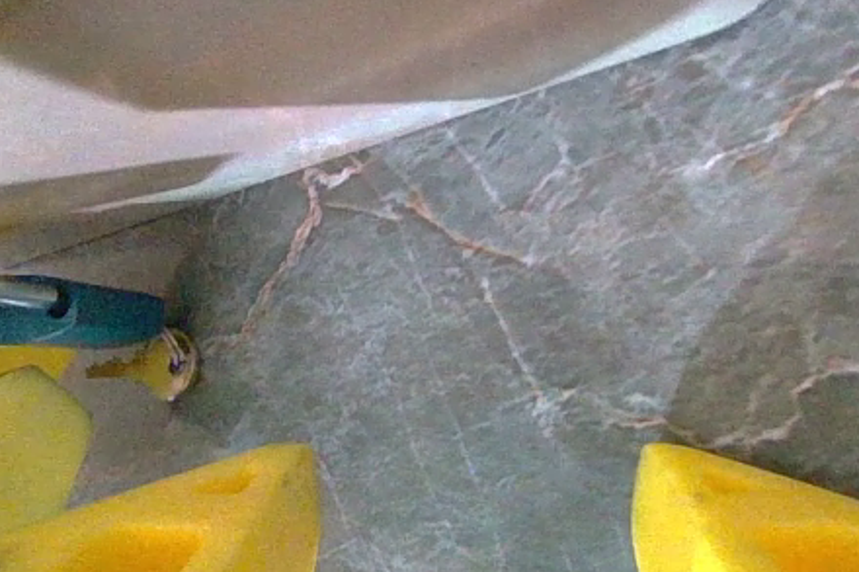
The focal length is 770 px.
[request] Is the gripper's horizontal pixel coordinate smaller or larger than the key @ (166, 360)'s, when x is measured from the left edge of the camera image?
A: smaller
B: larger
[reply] B
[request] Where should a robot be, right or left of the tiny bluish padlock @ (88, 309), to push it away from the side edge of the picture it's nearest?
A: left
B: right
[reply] A
